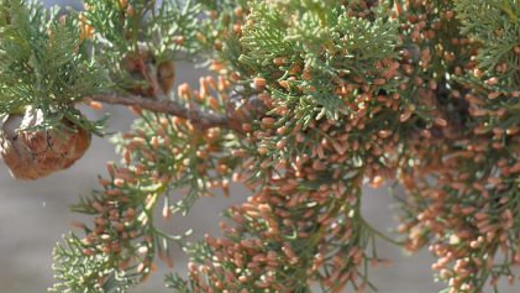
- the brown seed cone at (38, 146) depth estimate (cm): 33.5
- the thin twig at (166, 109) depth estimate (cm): 36.4
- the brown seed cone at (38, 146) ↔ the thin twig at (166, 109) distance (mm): 43
